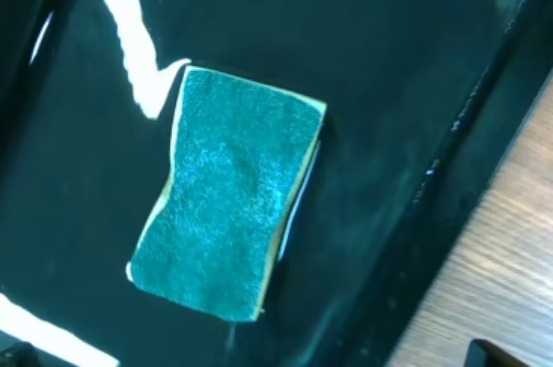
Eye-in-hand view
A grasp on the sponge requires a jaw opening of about 48 mm.
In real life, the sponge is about 86 mm long.
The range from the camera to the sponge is 174 mm.
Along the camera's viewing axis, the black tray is 193 mm out.
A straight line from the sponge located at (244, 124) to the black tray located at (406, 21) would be 79 mm long.
